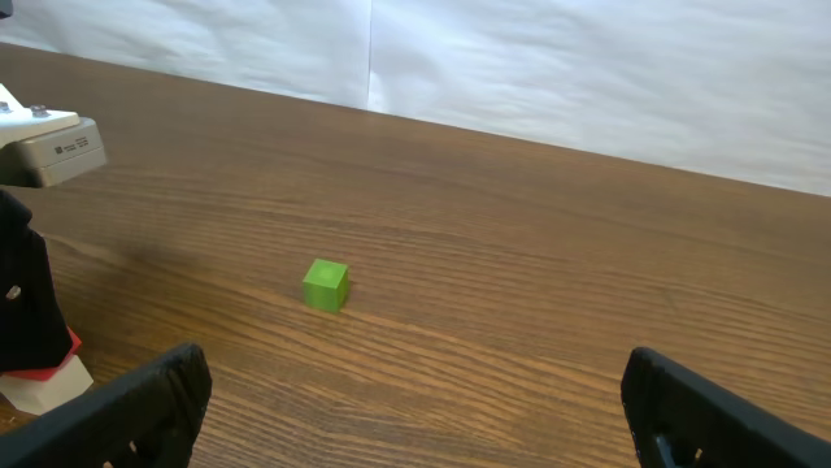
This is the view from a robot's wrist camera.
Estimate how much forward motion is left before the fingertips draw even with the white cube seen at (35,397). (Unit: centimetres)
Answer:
8.1 cm.
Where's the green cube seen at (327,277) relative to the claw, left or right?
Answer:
The answer is left.
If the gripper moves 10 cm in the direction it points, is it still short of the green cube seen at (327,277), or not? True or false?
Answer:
true
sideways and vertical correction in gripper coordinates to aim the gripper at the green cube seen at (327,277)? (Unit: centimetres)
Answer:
Move 6.8 cm to the left and 10.4 cm down.
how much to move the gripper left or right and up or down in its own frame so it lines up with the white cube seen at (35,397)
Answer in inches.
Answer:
To line the gripper up with the white cube seen at (35,397) in its own frame, it should move 8.0 in to the left and 4.2 in down.
